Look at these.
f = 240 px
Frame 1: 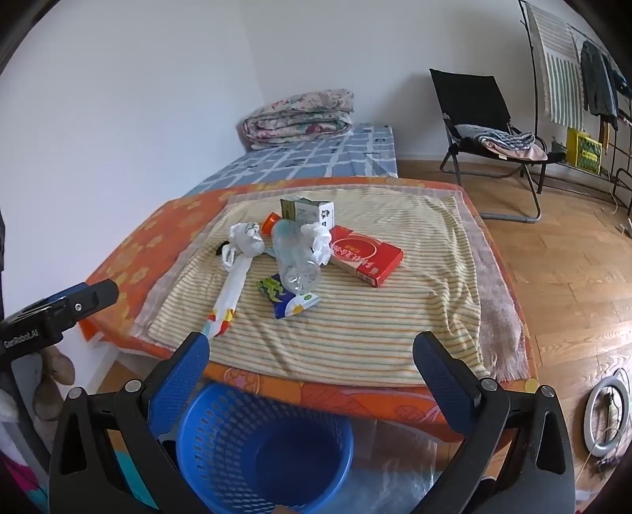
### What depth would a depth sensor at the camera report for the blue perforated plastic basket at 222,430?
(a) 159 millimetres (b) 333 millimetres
(b)

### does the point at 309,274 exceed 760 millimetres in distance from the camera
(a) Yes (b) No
(b)

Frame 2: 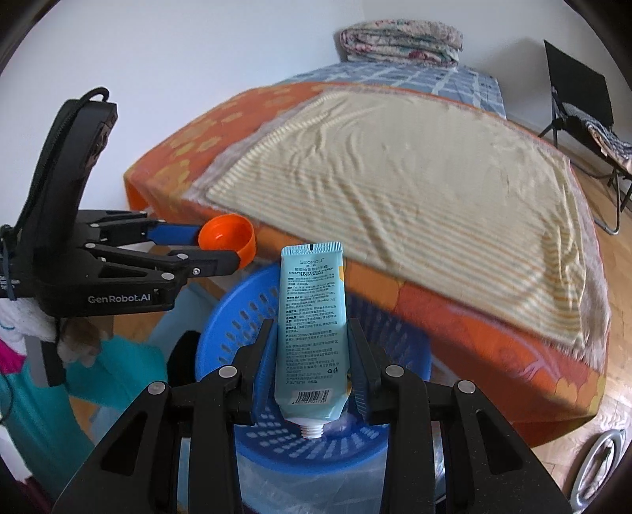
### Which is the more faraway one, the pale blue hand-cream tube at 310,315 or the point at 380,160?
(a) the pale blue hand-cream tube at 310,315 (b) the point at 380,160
(b)

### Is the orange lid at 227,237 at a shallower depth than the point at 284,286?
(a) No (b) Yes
(a)

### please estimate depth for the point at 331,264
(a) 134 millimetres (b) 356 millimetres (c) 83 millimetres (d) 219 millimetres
(a)

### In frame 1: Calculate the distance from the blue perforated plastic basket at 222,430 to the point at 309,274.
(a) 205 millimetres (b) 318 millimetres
(b)

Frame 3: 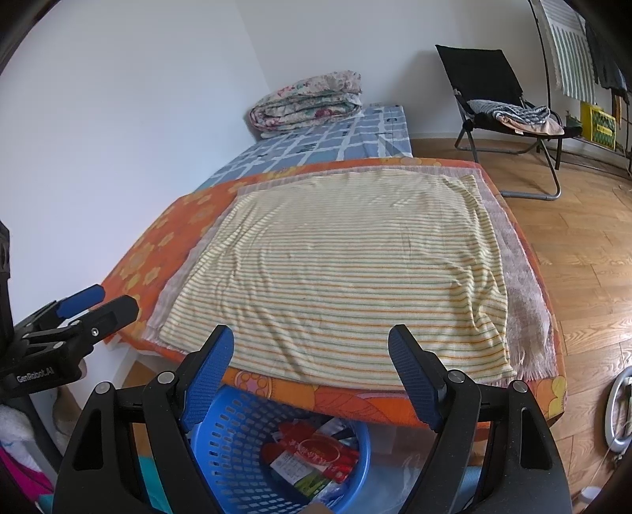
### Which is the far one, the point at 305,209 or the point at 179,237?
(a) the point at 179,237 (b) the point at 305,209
(a)

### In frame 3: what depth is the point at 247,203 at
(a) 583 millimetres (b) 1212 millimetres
(a)

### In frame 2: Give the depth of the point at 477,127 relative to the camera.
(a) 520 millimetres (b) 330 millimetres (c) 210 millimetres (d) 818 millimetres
(b)

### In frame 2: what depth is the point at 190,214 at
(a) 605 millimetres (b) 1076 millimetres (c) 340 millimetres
(c)

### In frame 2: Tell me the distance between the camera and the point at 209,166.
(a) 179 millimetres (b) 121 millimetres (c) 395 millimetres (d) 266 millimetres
(c)

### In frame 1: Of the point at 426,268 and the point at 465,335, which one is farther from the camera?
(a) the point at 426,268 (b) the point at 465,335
(a)

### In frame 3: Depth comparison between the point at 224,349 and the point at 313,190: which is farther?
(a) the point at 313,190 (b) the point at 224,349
(a)

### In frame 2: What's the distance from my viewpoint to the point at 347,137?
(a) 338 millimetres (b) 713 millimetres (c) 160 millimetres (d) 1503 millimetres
(a)

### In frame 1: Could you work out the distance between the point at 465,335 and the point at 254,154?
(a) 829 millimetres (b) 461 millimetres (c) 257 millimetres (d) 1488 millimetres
(d)

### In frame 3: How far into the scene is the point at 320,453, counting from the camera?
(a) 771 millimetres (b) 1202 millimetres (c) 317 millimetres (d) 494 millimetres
(c)

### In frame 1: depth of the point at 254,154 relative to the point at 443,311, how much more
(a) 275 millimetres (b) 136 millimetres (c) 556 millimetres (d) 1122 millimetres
(d)

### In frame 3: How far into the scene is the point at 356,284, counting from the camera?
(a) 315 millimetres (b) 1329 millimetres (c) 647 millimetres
(a)

